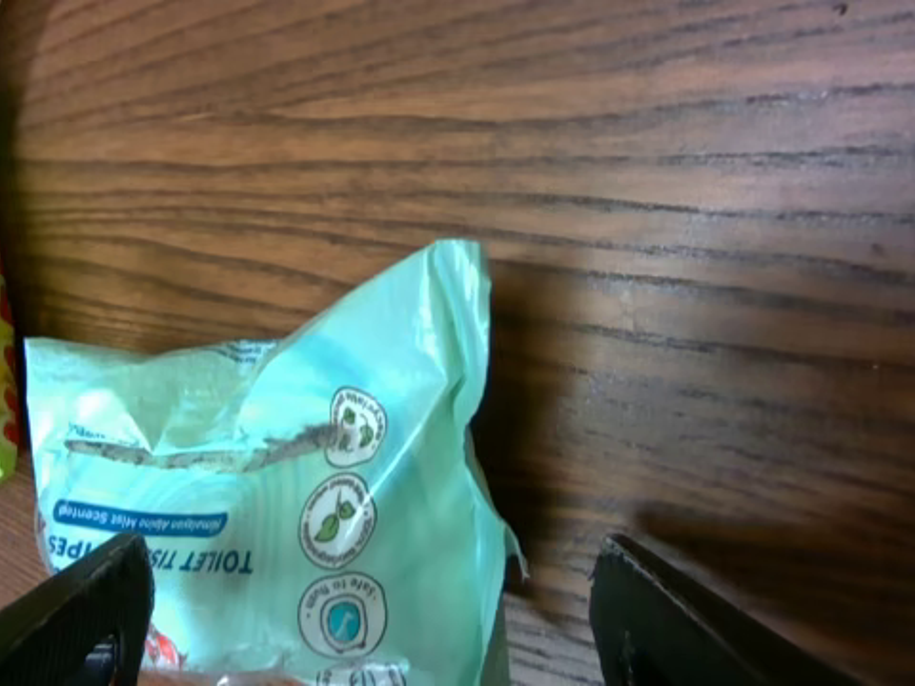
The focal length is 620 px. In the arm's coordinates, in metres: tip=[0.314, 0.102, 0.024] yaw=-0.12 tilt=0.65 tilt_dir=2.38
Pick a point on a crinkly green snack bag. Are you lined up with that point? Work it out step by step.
Crinkly green snack bag: pixel (273, 454)
Going straight down, the gripper lands at: (366, 567)
Offset right in the picture ~ -0.022 m
Offset up in the picture ~ 0.013 m
Picture right, in the arm's axes = (cos(yaw), sin(yaw)) = (cos(-0.12), sin(-0.12)) = (0.993, -0.120)
Picture up, in the arm's axes = (-sin(yaw), cos(yaw)) = (0.120, 0.993)
Move = offset right * picture right + offset up * picture up = -0.022 * (0.993, -0.120) + 0.013 * (0.120, 0.993) = (-0.020, 0.016) m
Target = tip + move = (0.314, 0.102) + (-0.020, 0.016) = (0.294, 0.118) m
Distance to move = sqrt((-0.020)**2 + 0.016**2) = 0.026 m
Lined up (within 0.02 m)? 0.026 >= 0.02, so no
